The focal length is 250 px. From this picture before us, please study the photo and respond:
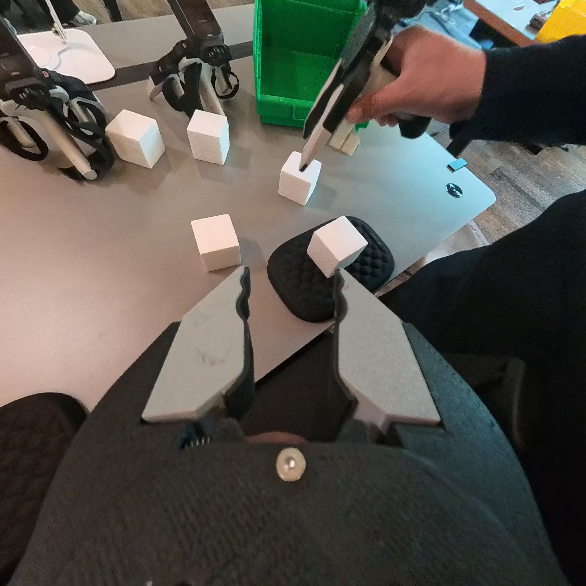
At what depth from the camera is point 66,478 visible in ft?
0.168

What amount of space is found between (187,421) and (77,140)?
52.1 cm

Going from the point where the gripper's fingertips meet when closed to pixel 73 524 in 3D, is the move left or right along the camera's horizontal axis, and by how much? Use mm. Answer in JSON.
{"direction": "left", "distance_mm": 40}

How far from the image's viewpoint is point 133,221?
1.134 feet

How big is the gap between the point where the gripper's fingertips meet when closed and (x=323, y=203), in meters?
0.296

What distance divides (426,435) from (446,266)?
296mm

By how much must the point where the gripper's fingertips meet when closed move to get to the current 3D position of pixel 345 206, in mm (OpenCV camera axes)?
(89, -131, 263)

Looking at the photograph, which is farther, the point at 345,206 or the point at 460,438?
the point at 345,206

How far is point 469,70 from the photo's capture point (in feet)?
0.751

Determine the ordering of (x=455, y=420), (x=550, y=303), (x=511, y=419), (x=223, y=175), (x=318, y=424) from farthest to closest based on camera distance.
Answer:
1. (x=223, y=175)
2. (x=318, y=424)
3. (x=550, y=303)
4. (x=511, y=419)
5. (x=455, y=420)

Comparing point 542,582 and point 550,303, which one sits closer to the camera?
point 542,582

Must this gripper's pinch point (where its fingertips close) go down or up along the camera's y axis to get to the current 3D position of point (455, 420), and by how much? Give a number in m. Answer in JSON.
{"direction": "down", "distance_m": 0.047}

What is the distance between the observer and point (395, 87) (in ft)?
0.817

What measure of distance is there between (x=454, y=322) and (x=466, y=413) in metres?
0.166

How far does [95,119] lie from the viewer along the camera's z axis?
35.2 centimetres

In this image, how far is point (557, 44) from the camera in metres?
0.212

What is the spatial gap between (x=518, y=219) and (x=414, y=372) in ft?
7.198

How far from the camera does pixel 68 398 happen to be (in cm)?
25.2

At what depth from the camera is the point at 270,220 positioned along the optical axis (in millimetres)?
382

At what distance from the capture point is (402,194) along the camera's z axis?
447 mm

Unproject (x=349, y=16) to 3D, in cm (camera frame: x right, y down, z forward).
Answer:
(12.0, -58.4, 51.9)

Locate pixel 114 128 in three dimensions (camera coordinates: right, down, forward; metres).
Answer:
(-0.246, -0.227, 0.340)

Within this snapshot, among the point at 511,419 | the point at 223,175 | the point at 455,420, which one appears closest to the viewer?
the point at 455,420

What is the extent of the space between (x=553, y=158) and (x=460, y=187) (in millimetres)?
2426

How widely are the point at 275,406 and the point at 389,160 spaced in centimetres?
48.1

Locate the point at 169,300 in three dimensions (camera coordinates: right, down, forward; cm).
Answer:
(-15.7, 1.0, 31.2)

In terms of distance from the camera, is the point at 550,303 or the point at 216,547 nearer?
the point at 216,547
